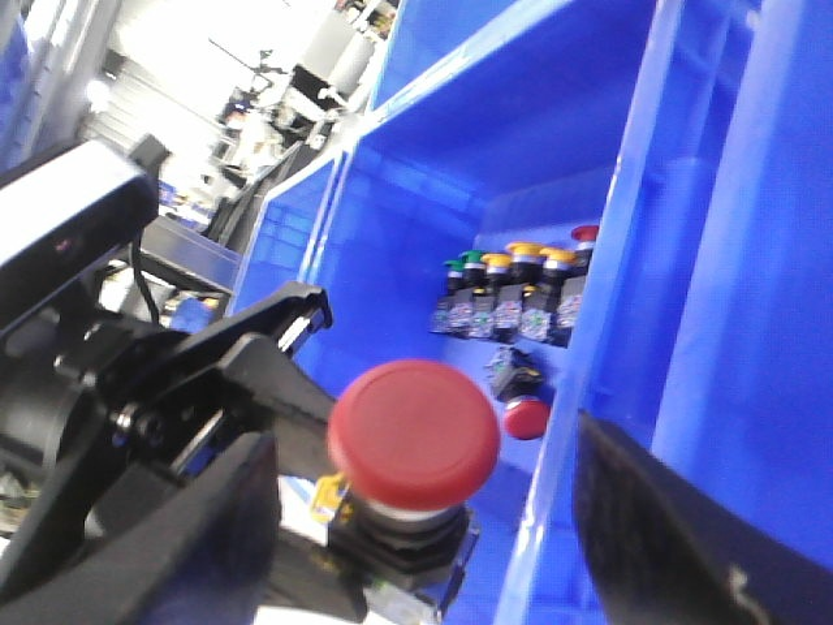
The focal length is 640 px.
jaw tip to the deep blue ribbed plastic crate seen at x=674, y=124 distance: 6.7 inches
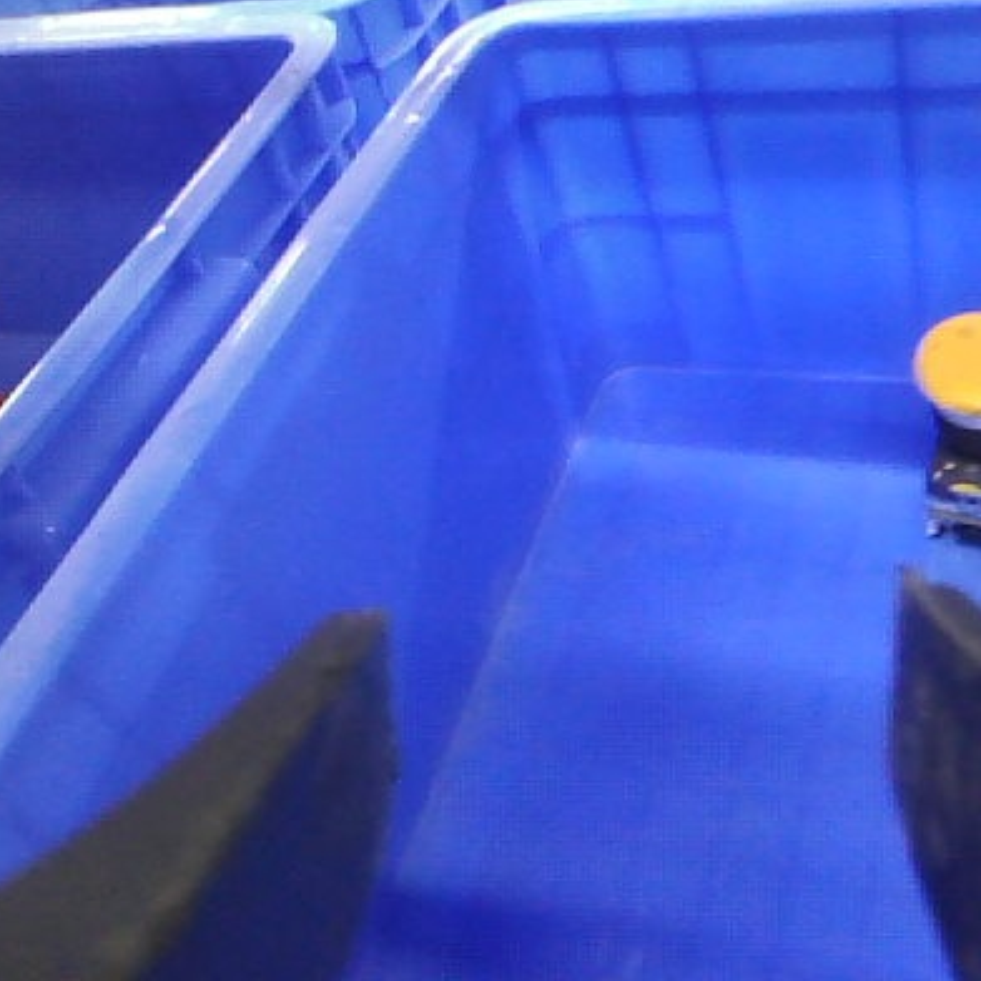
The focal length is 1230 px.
jaw tip to the deep blue ribbed plastic crate seen at x=563, y=402 distance: 13.2 inches
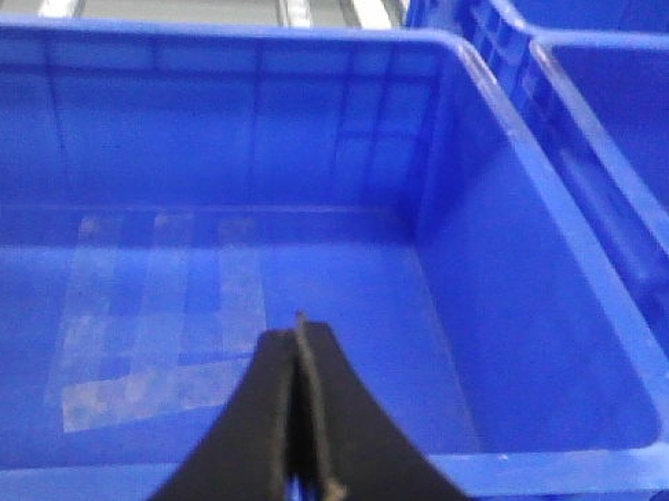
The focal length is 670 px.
jaw tip to the deep blue ribbed plastic crate seen at x=90, y=201 distance: 16.6 inches
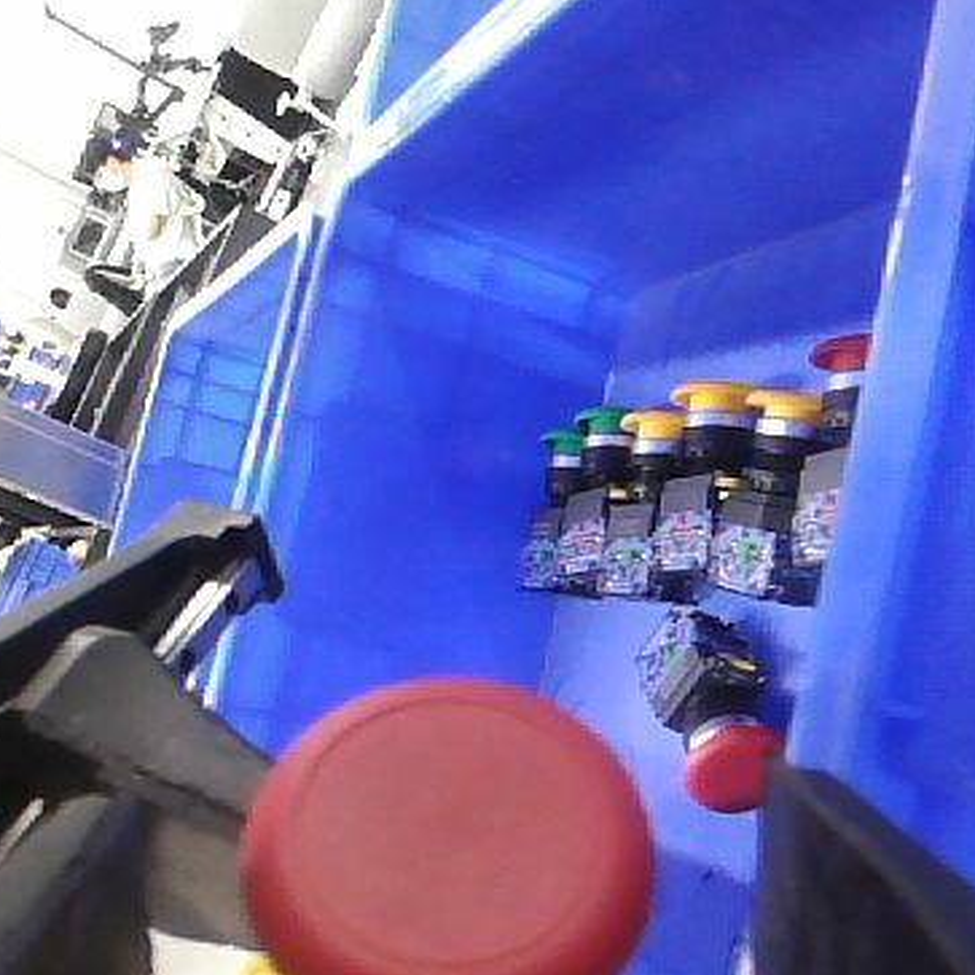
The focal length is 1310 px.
jaw tip to the dark red domed button seen at x=444, y=858 distance: 0.1 inches
